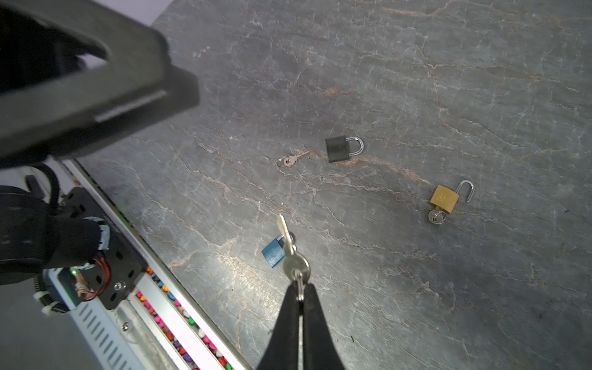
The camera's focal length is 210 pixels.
[request] The black padlock at x=338, y=150 width?
[reply] Roughly 0.031 m.
[request] What distance separates the brass padlock at x=445, y=198 from the camera?
[reply] Roughly 0.250 m.
[request] How far is the silver key at x=286, y=162 from me, looking through this camera?
[reply] Roughly 0.306 m.
